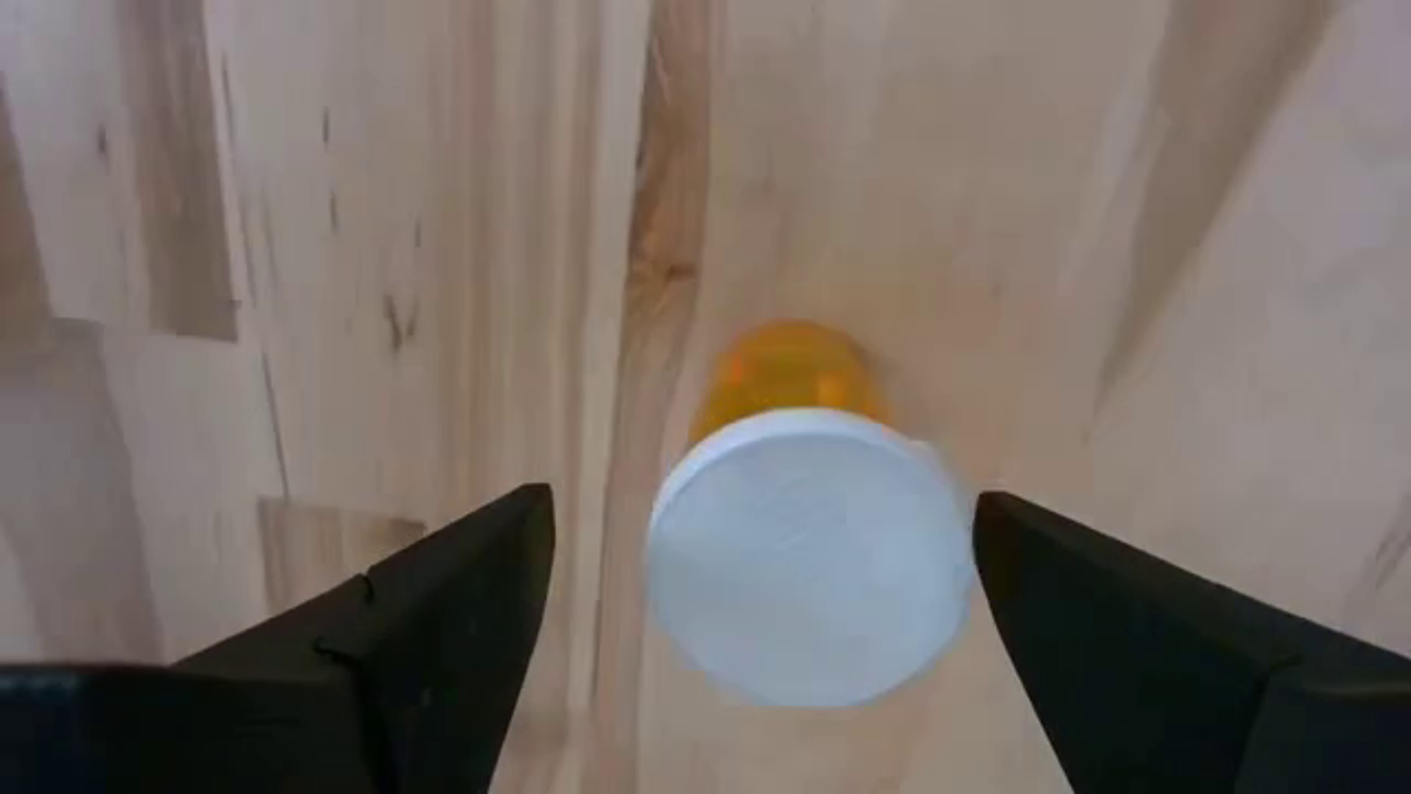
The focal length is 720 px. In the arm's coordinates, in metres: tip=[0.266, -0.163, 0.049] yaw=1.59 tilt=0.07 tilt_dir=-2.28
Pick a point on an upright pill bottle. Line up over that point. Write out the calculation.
Upright pill bottle: pixel (812, 541)
Going straight down, the gripper lands at: (776, 527)
Gap right in the image ~ 0.005 m
Gap up in the image ~ 0.004 m
Image right, in the arm's axes = (cos(yaw), sin(yaw)) = (cos(1.59), sin(1.59)) = (-0.019, 1.000)
Image up, in the arm's axes = (-sin(yaw), cos(yaw)) = (-1.000, -0.019)
Move = gap right * image right + gap up * image up = 0.005 * (-0.019, 1.000) + 0.004 * (-1.000, -0.019) = (-0.004, 0.005) m
Goal = tip + move = (0.266, -0.163) + (-0.004, 0.005) = (0.262, -0.158) m
Distance to move = sqrt((-0.004)**2 + 0.005**2) = 0.006 m
Already lined up (within 0.02 m)? 0.006 < 0.02, so yes
